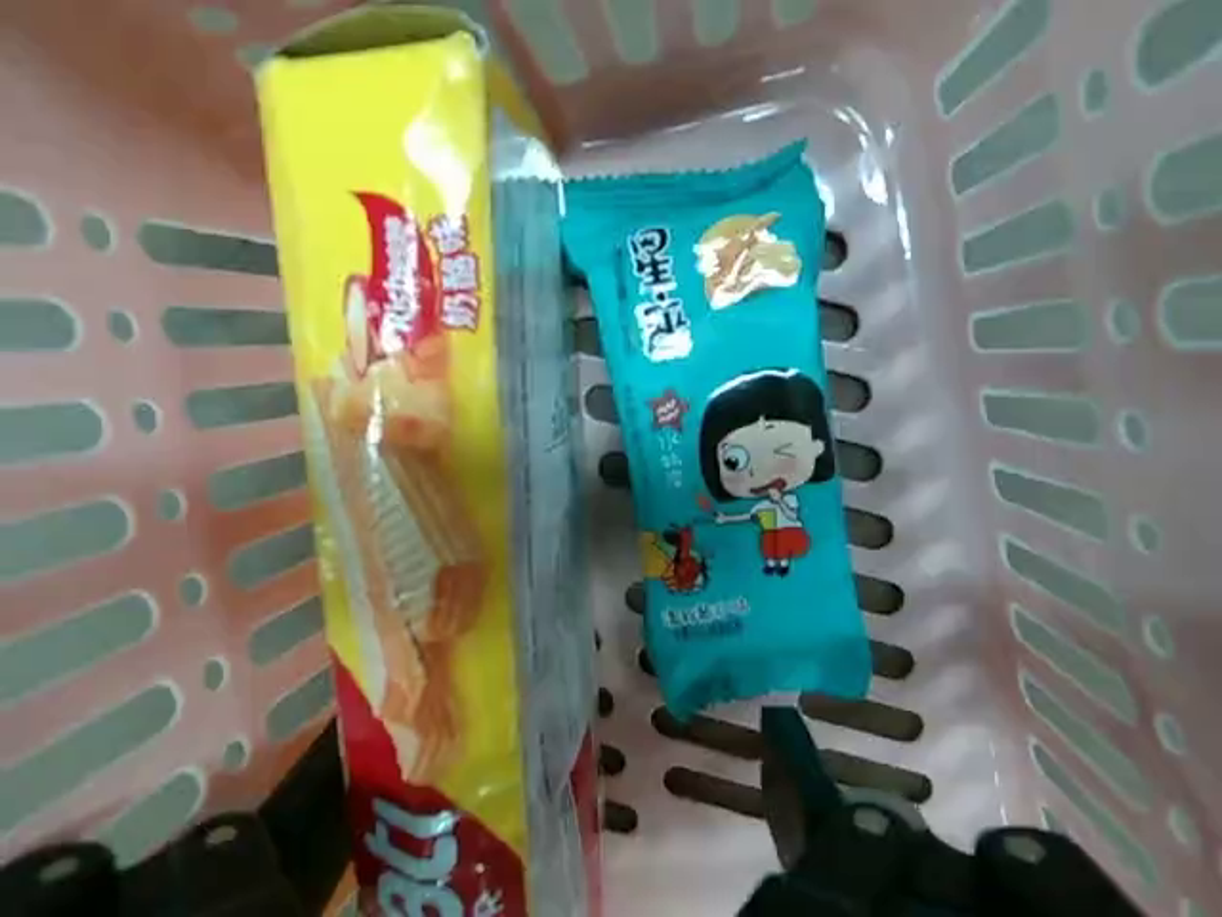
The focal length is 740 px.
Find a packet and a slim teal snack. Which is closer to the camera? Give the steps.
Packet: at (447, 526), depth ≈ 10.4 cm
Slim teal snack: at (697, 262), depth ≈ 15.5 cm
Depths: 10.4 < 15.5
Closer: packet
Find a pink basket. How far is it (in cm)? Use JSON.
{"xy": [1016, 153], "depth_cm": 13.2}
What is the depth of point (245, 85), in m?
0.138
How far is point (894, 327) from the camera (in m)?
0.185
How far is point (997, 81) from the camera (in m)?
0.133
